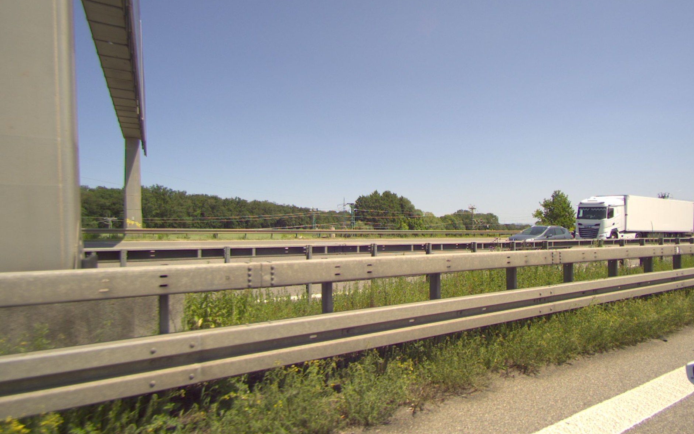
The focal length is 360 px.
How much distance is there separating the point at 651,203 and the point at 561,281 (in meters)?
37.4

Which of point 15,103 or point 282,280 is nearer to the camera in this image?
point 282,280

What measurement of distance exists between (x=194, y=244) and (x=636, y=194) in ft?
125

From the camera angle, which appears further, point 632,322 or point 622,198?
point 622,198

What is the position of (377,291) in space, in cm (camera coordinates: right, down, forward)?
(49, 112, 570)

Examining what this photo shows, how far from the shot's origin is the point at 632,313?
4.48 m

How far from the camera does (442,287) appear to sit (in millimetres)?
5746

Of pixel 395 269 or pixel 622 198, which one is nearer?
pixel 395 269

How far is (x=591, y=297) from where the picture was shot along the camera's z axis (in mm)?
4917

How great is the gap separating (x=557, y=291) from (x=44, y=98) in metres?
5.74

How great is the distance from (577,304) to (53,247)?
5.85m

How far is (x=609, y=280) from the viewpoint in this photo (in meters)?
5.17

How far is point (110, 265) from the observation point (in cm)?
244

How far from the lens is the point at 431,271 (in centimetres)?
390

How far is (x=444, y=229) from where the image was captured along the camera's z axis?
3603cm

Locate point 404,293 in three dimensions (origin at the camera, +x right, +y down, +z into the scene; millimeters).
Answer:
(857, 1102, 5437)

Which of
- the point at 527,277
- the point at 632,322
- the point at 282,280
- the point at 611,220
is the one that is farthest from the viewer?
the point at 611,220

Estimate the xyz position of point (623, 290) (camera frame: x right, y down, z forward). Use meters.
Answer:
(4.20, 1.07, 5.46)

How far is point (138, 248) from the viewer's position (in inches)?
200

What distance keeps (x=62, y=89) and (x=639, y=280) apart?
7985 millimetres

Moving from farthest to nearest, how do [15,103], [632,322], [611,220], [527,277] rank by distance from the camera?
1. [611,220]
2. [527,277]
3. [632,322]
4. [15,103]

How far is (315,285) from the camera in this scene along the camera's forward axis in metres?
3.19

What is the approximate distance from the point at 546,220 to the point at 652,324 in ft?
179
